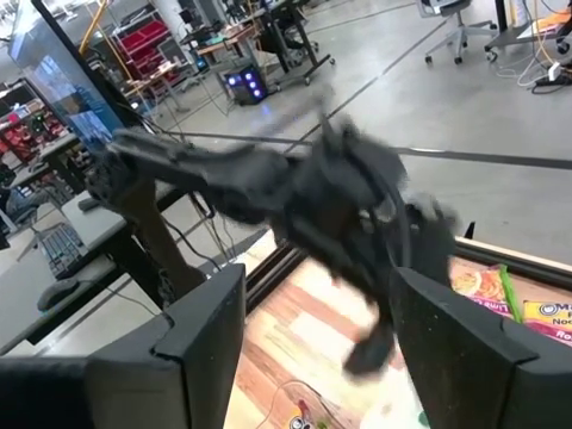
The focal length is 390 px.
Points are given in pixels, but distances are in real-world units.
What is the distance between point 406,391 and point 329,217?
33.5 centimetres

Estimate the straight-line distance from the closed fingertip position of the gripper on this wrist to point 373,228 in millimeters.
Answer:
218

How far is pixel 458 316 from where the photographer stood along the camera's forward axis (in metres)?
0.074

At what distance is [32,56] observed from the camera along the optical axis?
1054 millimetres

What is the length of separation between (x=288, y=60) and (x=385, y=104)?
2.162 metres

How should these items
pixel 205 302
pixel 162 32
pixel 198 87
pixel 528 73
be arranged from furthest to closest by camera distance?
1. pixel 198 87
2. pixel 162 32
3. pixel 528 73
4. pixel 205 302

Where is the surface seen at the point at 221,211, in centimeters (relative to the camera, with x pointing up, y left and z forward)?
(0.3, 6.2, 37.3)

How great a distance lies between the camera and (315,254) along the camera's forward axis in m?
0.352

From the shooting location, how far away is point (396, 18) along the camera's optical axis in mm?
5463

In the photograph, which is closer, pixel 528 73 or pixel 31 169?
pixel 528 73

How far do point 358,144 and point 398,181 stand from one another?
4.2 cm

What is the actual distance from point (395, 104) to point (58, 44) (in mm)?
3024

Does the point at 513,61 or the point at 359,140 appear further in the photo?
the point at 513,61

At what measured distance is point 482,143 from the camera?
94.74 inches

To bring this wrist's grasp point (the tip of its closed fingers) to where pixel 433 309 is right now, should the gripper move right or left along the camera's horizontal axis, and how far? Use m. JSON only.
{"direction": "right", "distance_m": 0.021}

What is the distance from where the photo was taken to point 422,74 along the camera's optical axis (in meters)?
3.676

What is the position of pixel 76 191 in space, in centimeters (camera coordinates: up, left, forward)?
(20.1, 180.5, 332.6)

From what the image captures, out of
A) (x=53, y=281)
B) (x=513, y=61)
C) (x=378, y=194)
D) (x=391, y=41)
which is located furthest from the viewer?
(x=391, y=41)

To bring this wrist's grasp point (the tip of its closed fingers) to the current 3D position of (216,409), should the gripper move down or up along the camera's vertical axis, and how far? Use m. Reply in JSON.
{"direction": "down", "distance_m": 0.020}

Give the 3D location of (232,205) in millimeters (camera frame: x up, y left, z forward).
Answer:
(8, 49, 357)

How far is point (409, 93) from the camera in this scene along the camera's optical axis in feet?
11.359

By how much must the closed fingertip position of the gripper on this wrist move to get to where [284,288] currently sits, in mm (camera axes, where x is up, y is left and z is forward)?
(-134, 14, 690)

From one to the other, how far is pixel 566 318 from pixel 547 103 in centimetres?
251.9

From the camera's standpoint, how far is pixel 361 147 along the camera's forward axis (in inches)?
11.82

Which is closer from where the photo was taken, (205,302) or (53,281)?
(205,302)

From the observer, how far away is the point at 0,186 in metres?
3.444

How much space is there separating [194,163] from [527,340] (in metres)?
0.363
